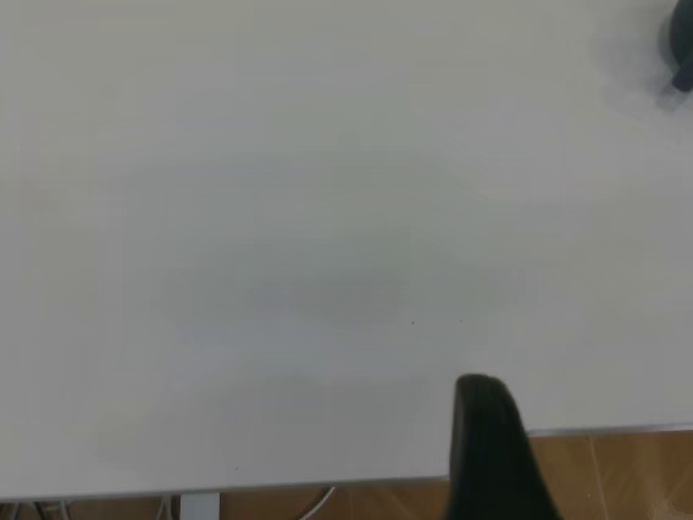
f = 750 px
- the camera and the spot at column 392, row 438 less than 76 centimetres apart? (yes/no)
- Yes.
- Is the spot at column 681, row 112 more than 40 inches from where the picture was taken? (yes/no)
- No.
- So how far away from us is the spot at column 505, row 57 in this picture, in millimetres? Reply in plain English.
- From the viewpoint of this photo, the spot at column 505, row 57 is 579 millimetres away.
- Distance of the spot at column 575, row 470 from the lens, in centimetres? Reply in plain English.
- Looking through the camera, the spot at column 575, row 470 is about 124.2 centimetres away.
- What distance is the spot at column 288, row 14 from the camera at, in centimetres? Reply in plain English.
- The spot at column 288, row 14 lies at roughly 59.7 centimetres from the camera.
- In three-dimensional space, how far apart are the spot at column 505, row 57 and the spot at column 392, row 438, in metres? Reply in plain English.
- The Euclidean distance from the spot at column 505, row 57 to the spot at column 392, row 438 measures 0.309 metres.
